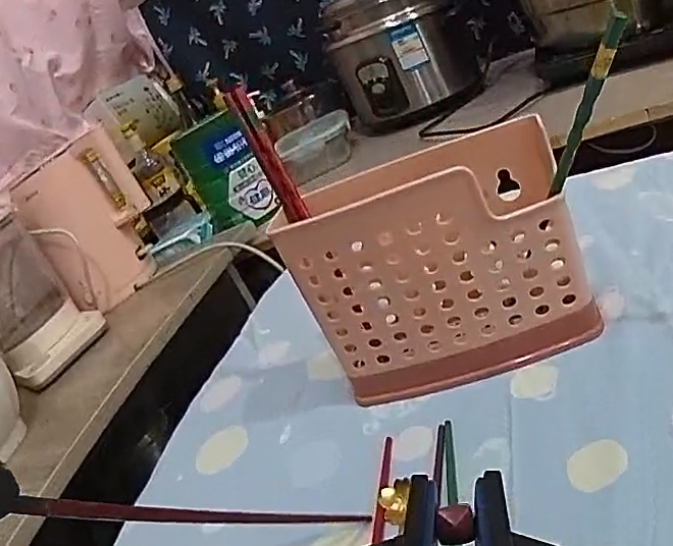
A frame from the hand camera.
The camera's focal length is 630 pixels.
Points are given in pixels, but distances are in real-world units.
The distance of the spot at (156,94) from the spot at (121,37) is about 17 centimeters.
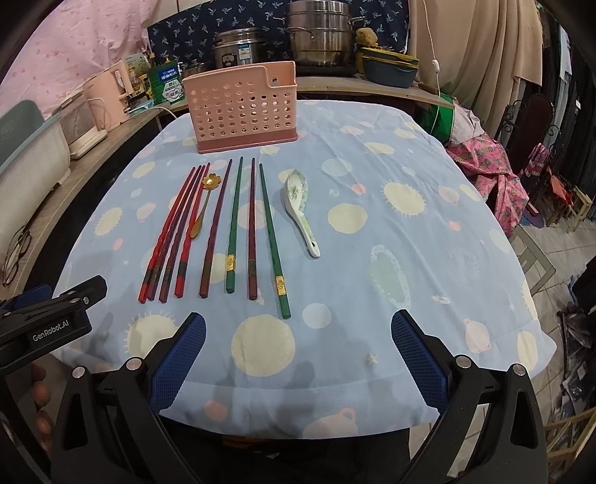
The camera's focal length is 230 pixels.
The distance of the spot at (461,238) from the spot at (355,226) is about 14 centimeters.
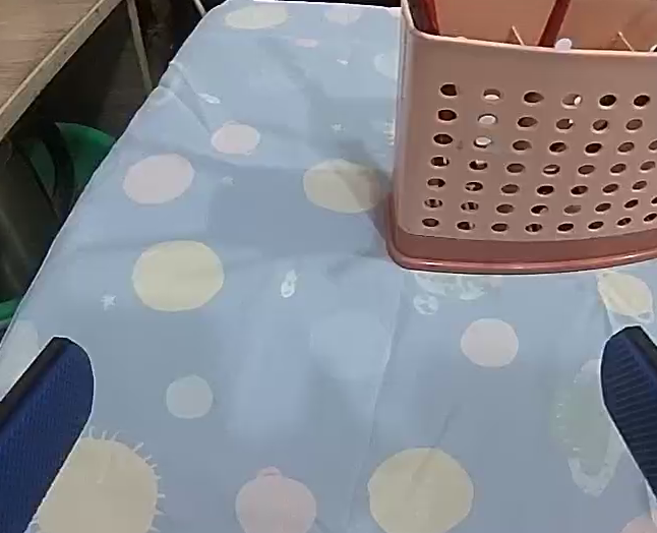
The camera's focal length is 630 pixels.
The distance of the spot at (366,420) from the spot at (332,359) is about 4 centimeters.
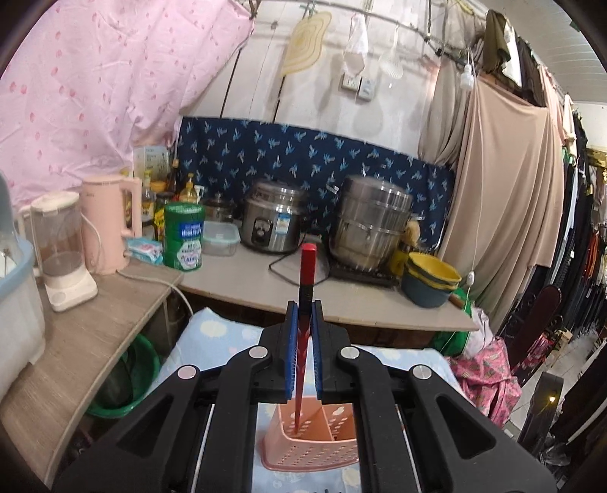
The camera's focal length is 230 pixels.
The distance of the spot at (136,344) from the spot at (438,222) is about 136 centimeters.
